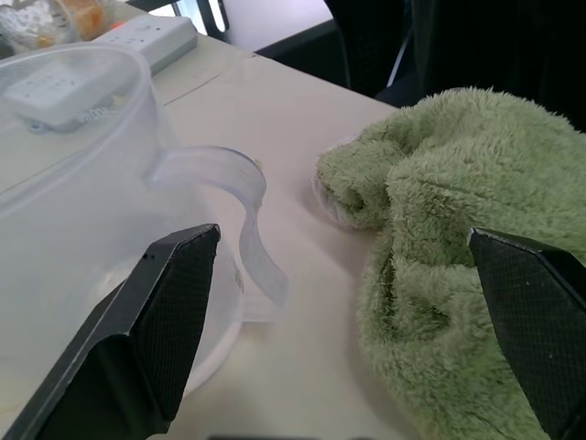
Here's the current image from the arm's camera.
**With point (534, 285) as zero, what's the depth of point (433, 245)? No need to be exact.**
Along the optical axis, point (433, 245) is offset behind point (534, 285) by 52 millimetres.

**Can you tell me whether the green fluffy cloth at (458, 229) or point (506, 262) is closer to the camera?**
When the green fluffy cloth at (458, 229) and point (506, 262) are compared by distance to the camera, the closer is point (506, 262).

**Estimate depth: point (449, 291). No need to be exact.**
In camera coordinates, point (449, 291) has a depth of 112 millimetres.

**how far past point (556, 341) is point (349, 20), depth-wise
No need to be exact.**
The camera's distance to point (349, 20) is greater than its distance to point (556, 341) by 727 millimetres.

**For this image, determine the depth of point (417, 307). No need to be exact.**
The camera is separated from point (417, 307) by 123 millimetres.

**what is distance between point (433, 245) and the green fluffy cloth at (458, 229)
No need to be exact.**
The estimated distance from the green fluffy cloth at (458, 229) to point (433, 245) is 9 millimetres.

